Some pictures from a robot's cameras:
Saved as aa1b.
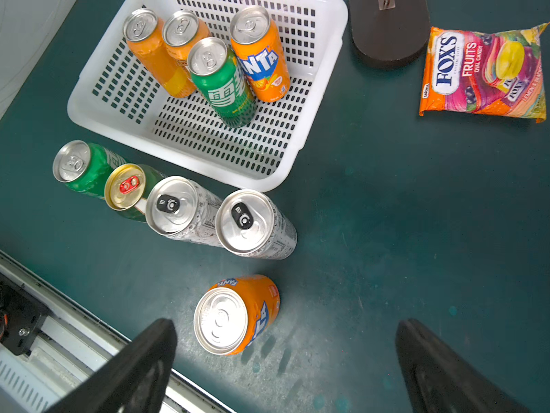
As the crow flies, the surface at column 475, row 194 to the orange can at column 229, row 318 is 13.7 in.
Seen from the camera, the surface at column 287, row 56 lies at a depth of 15.5 in.
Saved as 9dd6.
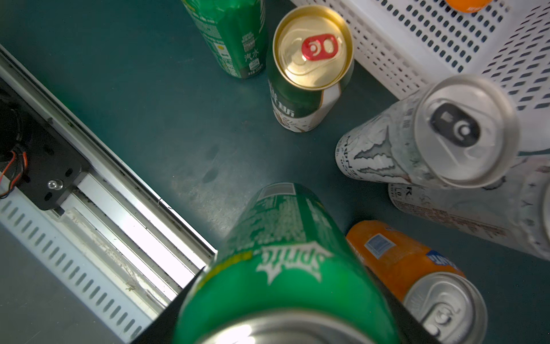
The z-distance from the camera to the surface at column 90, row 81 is 9.7 in.
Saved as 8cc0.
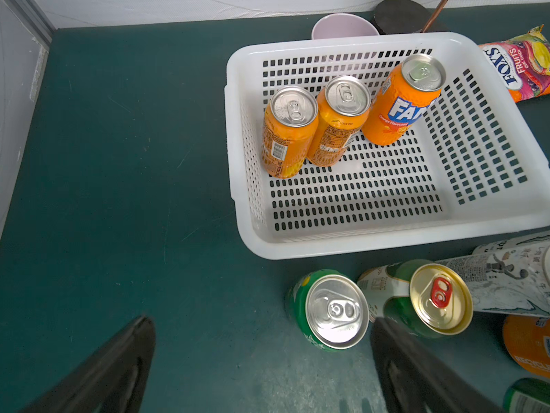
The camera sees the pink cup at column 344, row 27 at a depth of 15.8 in.
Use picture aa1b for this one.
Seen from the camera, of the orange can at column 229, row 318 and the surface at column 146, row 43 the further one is the surface at column 146, row 43.
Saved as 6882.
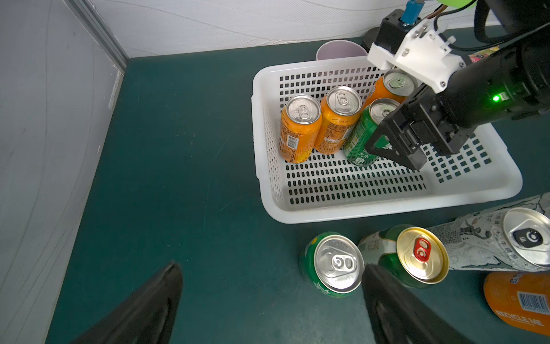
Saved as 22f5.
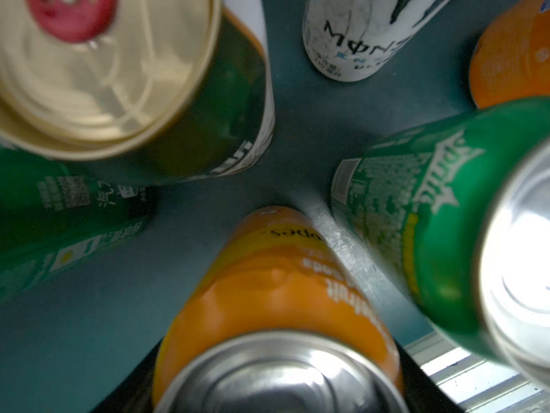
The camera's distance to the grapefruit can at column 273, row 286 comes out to 2.2 in.
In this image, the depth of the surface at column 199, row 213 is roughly 6.3 in.
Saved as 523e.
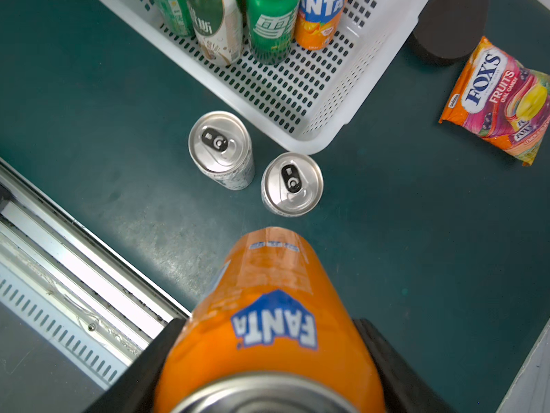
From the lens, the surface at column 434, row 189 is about 15.0 in away.
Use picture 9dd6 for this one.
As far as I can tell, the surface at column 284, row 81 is 5.3 in from the camera.
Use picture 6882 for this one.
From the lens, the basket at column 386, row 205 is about 9.5 in away.
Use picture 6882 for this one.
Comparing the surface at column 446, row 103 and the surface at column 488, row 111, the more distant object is the surface at column 446, row 103.
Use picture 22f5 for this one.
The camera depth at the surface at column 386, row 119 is 5.8 in.
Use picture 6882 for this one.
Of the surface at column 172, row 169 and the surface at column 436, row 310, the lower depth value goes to the surface at column 436, row 310.
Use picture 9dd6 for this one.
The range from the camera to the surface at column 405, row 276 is 5.2 in.
